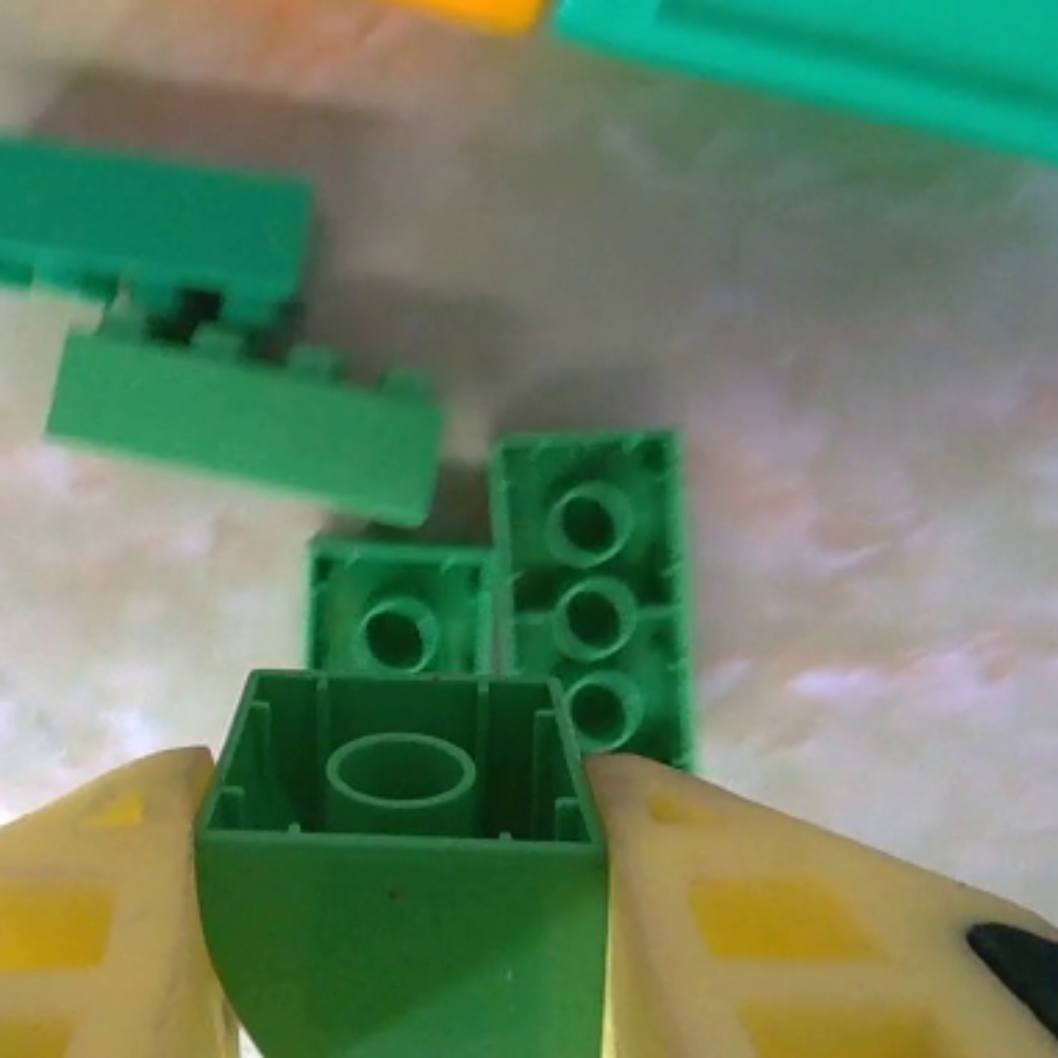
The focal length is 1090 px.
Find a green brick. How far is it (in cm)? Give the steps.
Position in the image: (398, 848)
Edges: (195, 865), (606, 865)
Apparent span = 606 − 195 = 411 px
Physical span ≈ 2.8 cm
Distance = focal length × physical span / apparent span = 1090 × 2.8 / 411 = 7.4 cm
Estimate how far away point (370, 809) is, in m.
0.084
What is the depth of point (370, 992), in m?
0.079
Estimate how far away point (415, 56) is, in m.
0.206
